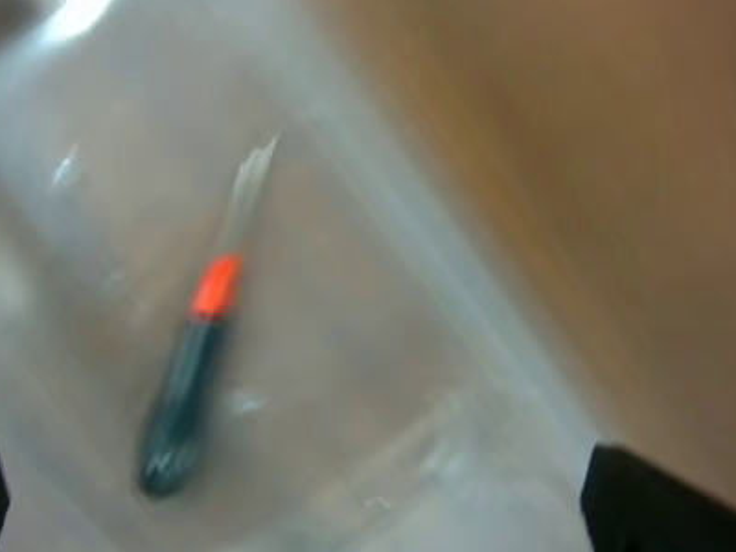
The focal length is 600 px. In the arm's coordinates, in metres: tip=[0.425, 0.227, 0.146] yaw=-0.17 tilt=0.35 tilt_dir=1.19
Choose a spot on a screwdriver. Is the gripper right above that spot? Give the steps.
Screwdriver: at (173, 438)
Going straight down, the gripper lands at: (269, 302)
Gap right in the picture ≈ -0.040 m
Gap up in the picture ≈ -0.058 m
Picture right, in the arm's axes = (cos(yaw), sin(yaw)) = (cos(-0.17), sin(-0.17)) = (0.986, -0.169)
Picture up, in the arm's axes = (-sin(yaw), cos(yaw)) = (0.169, 0.986)
Move = gap right × picture right + gap up × picture up = -0.040 × (0.986, -0.169) + (-0.058) × (0.169, 0.986) = (-0.049, -0.050) m
Goal = tip + move = (0.425, 0.227) + (-0.049, -0.050) = (0.376, 0.177) m
Length of the move = √((-0.049)² + (-0.050)²) = 0.070 m
Lined up (within 0.02 m)? 0.070 ≥ 0.02, so no
